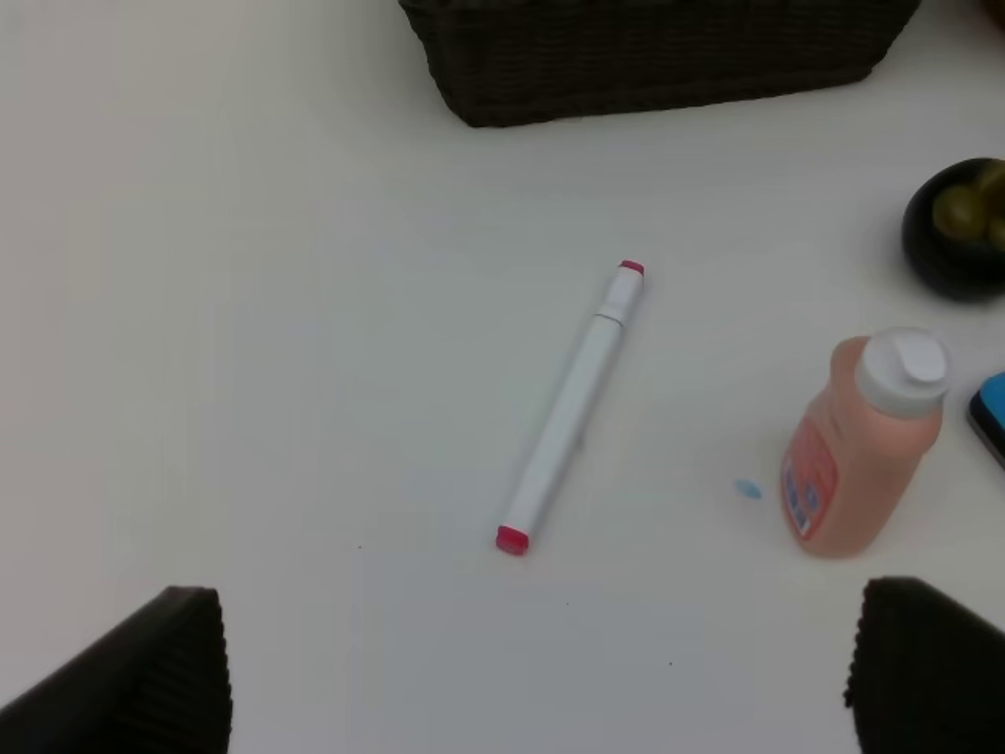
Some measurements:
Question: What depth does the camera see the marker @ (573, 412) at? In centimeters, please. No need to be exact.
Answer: 39

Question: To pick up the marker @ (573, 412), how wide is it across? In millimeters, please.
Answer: 16

